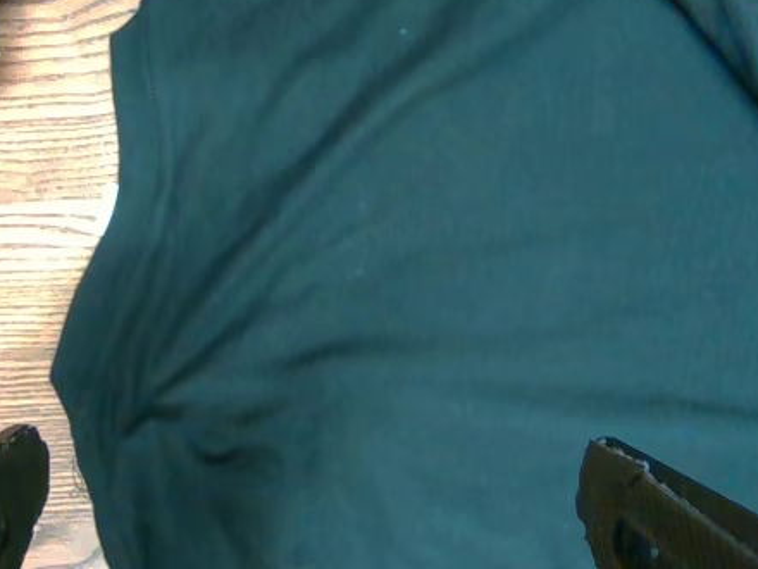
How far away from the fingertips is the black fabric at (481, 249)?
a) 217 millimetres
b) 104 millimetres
a

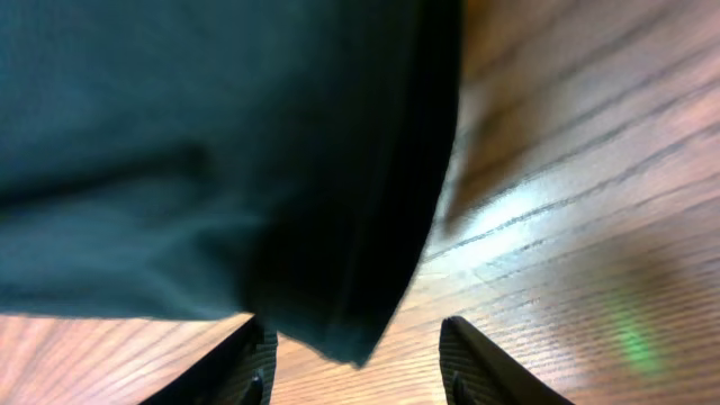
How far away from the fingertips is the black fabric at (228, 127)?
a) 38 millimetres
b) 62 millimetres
b

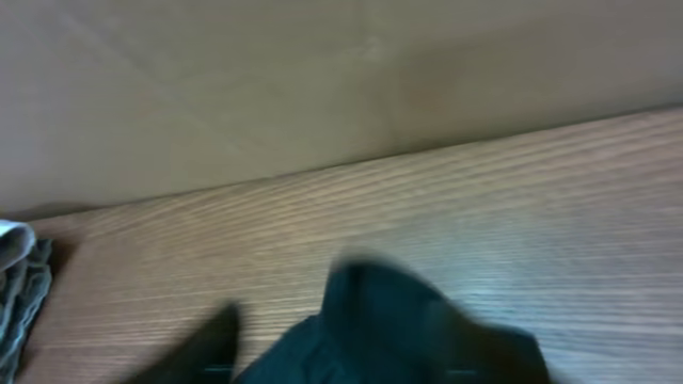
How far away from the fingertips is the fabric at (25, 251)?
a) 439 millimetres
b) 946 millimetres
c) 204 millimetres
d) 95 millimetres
a

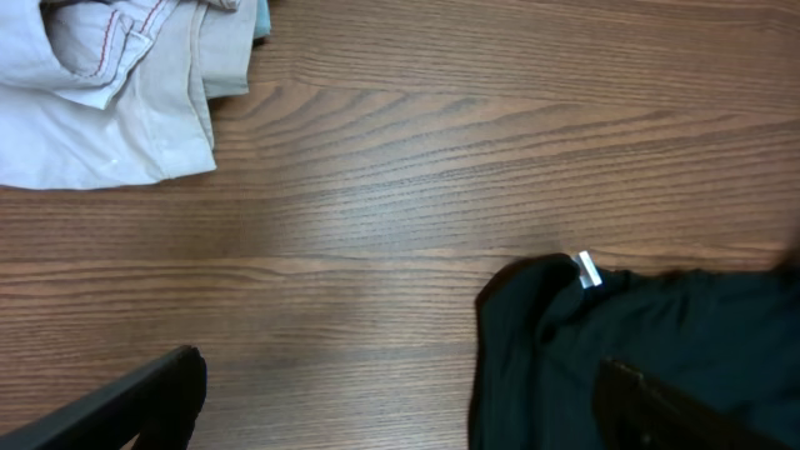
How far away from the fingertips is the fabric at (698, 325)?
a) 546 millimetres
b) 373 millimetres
b

